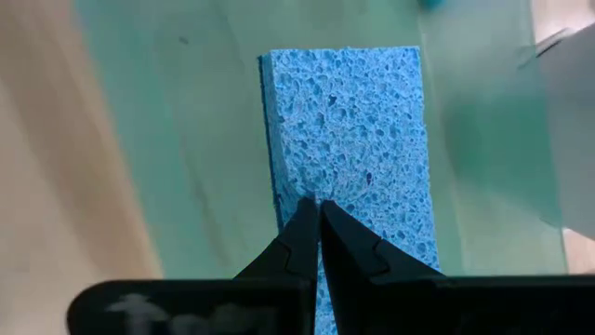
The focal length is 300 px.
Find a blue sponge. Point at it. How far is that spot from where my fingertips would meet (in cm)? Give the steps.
Where the fingertips would meet: at (325, 216), depth ≈ 10.9 cm
Blue sponge: at (358, 140), depth ≈ 11.4 cm
Forward = object depth - fingertip depth = 11.4 - 10.9 = 0.5 cm
Right of the fingertips ≈ 1.3 cm
Down from the fingertips ≈ -2.8 cm
Total distance = √(forward² + right² + down²) = √(0.5² + 1.3² + (-2.8)²) = 3.1 cm
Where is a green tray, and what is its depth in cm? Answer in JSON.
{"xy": [177, 140], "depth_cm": 17.5}
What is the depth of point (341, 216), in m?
0.090
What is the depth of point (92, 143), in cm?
16.7
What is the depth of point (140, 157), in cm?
17.2
